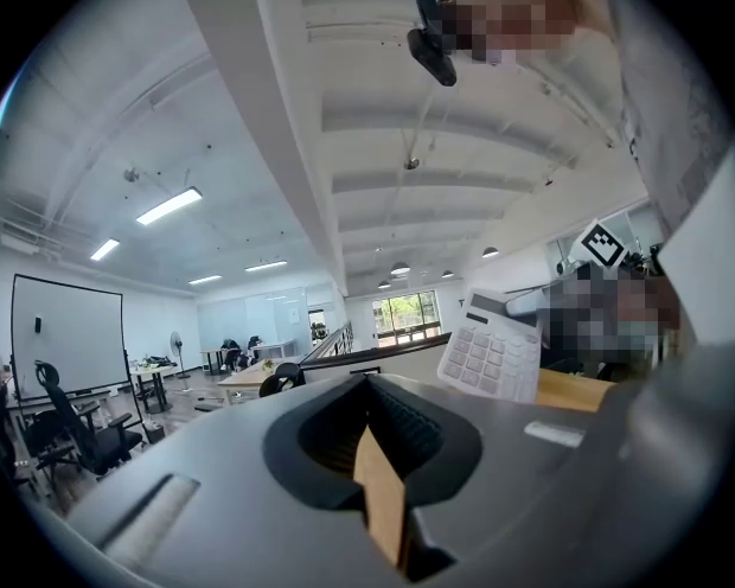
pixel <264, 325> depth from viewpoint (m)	5.0
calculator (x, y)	<491, 357>
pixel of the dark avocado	not in the image
